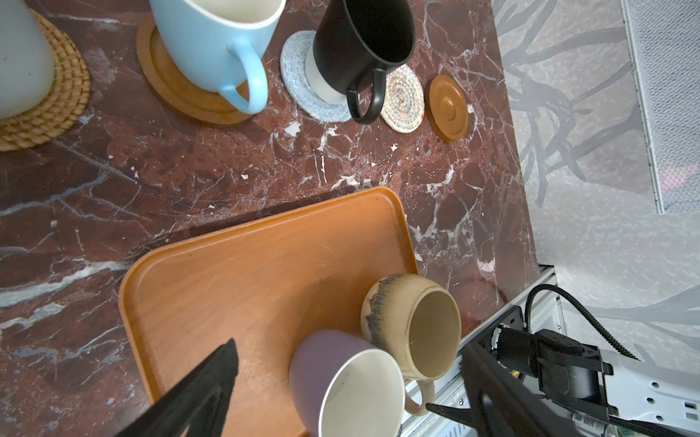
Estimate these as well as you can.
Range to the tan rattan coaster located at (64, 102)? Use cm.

about 18.3 centimeters

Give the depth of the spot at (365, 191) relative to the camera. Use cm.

about 31.5 centimeters

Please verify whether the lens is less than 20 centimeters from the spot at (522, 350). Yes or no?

no

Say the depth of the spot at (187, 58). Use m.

about 0.185 meters

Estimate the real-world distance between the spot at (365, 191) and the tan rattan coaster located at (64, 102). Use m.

about 0.273 meters

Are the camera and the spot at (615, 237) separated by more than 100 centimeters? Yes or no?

no

